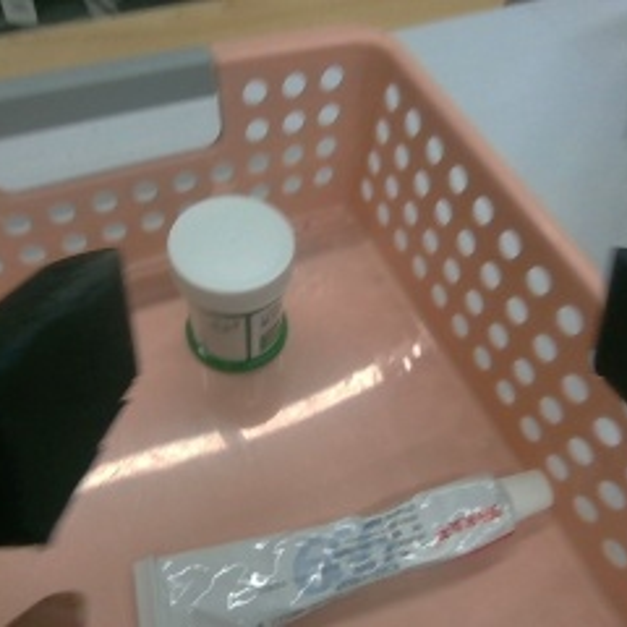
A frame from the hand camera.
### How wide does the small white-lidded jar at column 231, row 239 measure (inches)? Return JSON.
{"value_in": 1.3}

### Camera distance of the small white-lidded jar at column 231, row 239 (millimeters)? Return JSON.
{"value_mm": 181}

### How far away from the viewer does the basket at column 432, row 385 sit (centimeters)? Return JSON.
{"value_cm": 22.3}

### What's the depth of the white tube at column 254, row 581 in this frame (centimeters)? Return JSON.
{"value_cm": 16.8}

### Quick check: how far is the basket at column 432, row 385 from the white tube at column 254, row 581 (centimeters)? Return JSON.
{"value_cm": 9.7}

